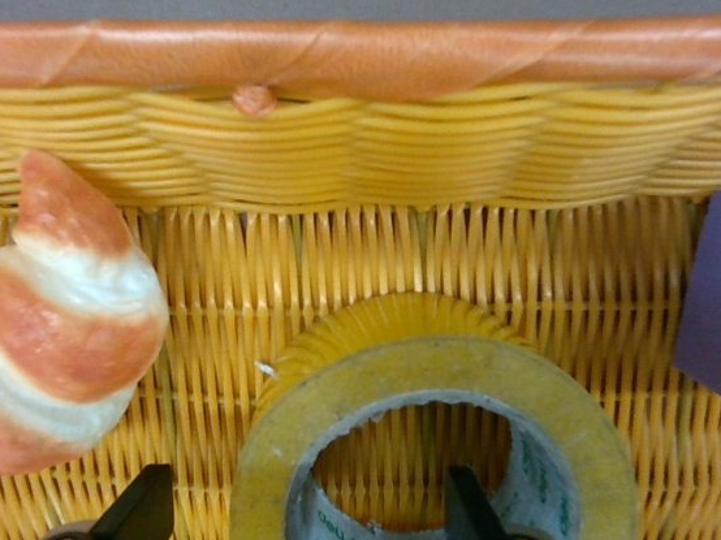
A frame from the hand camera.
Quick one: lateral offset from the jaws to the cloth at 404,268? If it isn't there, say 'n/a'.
n/a
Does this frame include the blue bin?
no
